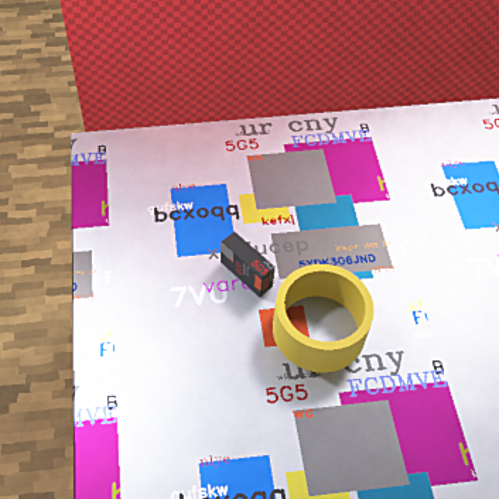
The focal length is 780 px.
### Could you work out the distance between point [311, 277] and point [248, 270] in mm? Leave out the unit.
63

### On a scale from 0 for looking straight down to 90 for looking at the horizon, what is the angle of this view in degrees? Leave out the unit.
34

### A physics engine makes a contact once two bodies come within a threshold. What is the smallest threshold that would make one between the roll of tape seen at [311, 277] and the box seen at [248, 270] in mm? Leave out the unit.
19

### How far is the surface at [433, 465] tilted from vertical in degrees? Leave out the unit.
90

